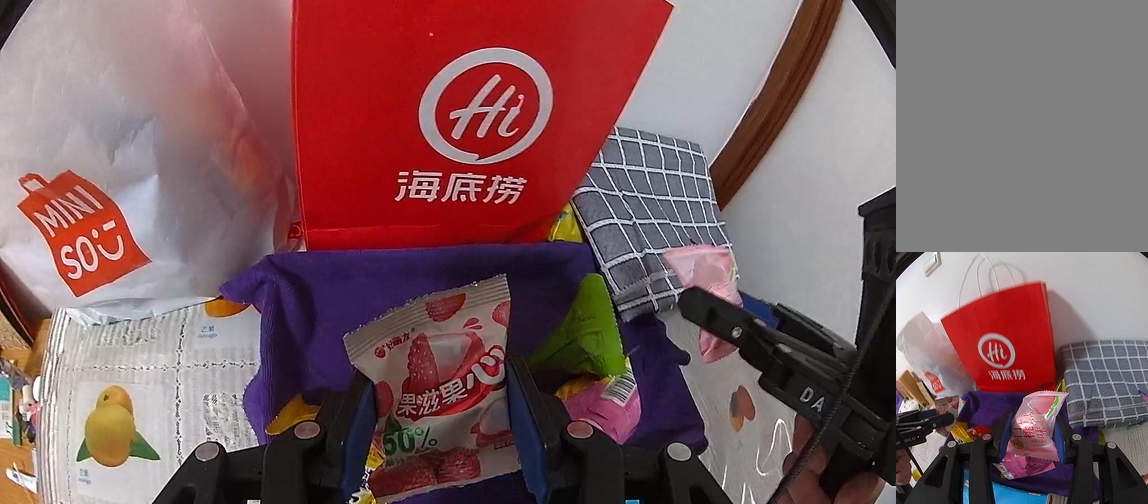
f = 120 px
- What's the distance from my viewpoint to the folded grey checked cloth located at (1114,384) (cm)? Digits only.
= 21.5
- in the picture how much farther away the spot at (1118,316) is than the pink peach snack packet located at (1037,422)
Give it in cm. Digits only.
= 11.8
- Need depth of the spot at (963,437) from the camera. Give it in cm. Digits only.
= 22.8
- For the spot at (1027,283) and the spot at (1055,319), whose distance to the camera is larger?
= spot at (1055,319)
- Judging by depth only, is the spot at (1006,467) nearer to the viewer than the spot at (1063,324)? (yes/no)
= Yes
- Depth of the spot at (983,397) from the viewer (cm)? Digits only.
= 34.2
